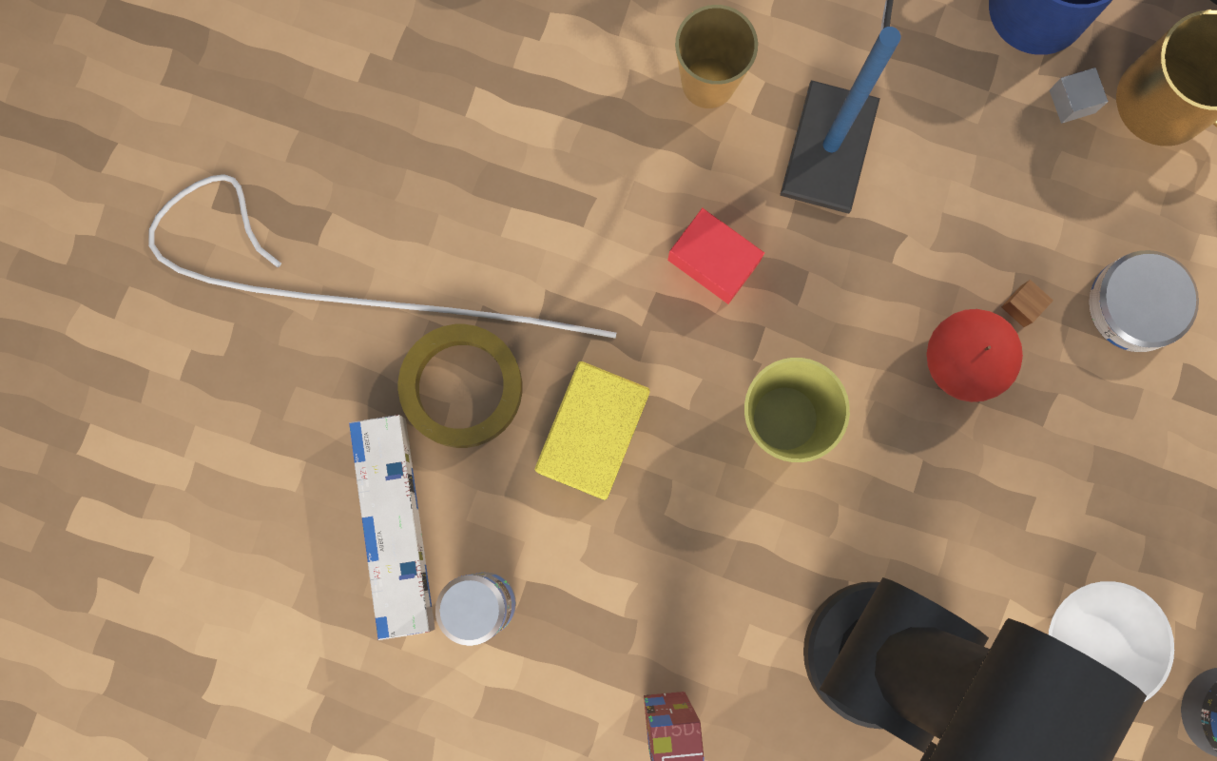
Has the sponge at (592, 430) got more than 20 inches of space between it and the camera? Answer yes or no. Yes
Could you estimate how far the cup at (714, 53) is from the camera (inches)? 47.4
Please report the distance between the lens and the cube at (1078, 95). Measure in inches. 46.5
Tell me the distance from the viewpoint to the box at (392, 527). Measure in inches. 44.4
